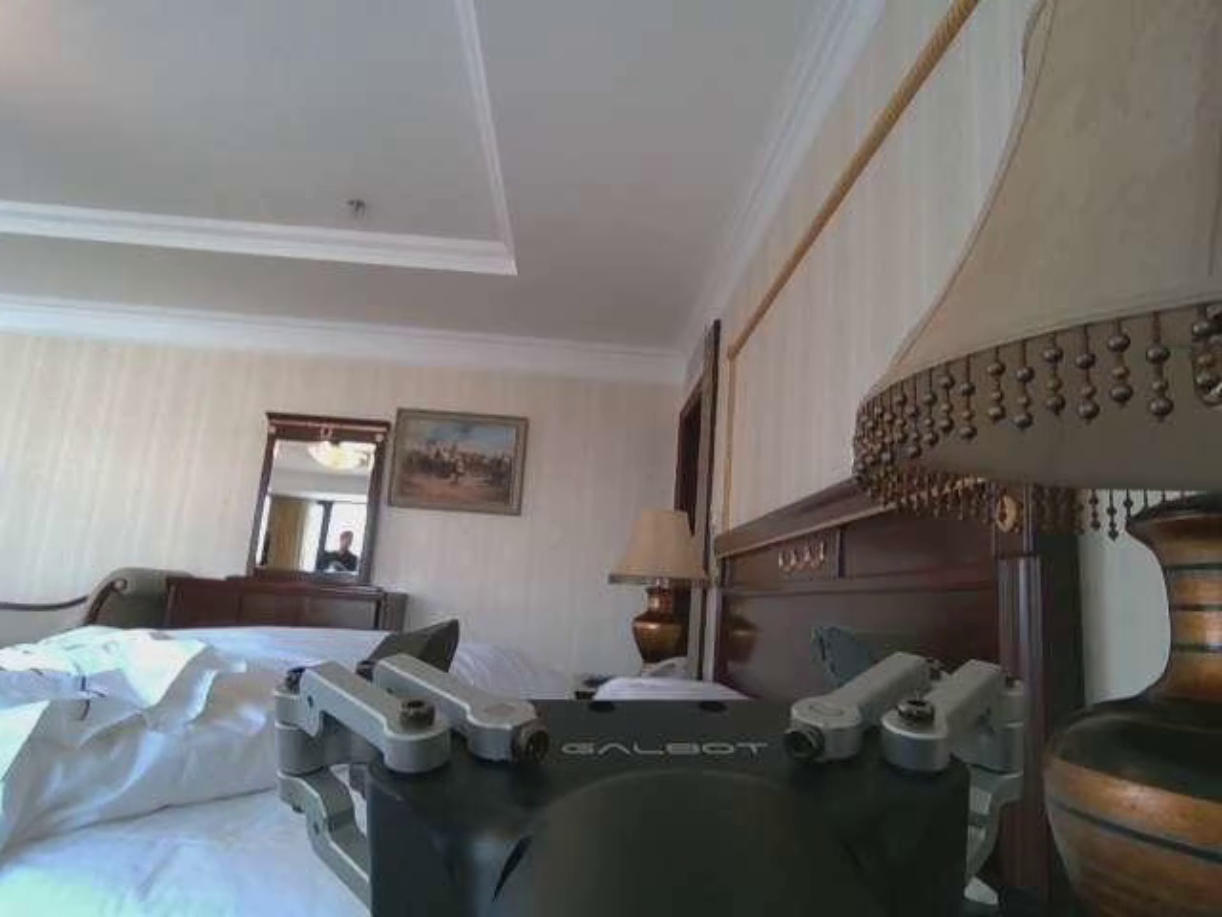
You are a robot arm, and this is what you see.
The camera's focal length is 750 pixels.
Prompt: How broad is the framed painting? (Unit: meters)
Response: 0.768

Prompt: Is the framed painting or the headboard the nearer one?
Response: headboard

